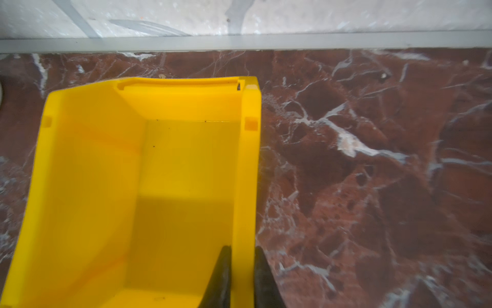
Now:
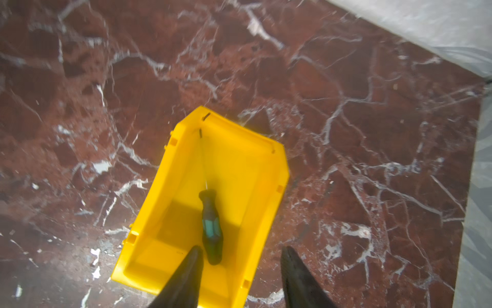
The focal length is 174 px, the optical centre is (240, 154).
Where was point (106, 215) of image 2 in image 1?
out of view
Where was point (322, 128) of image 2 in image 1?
out of view
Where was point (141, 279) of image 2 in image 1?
out of view
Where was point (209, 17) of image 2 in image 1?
[278, 159]
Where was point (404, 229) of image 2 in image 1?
out of view
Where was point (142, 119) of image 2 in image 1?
out of view
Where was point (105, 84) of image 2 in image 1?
out of view
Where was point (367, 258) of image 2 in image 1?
out of view
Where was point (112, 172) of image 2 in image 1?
out of view
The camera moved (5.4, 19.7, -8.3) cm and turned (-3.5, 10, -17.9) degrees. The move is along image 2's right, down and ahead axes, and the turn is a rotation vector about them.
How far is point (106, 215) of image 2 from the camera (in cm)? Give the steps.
Match in image 1: out of view, so can't triangulate
Estimated depth ≈ 22.3 cm
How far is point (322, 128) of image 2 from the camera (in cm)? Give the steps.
Match in image 1: out of view, so can't triangulate
Estimated depth ≈ 27.3 cm
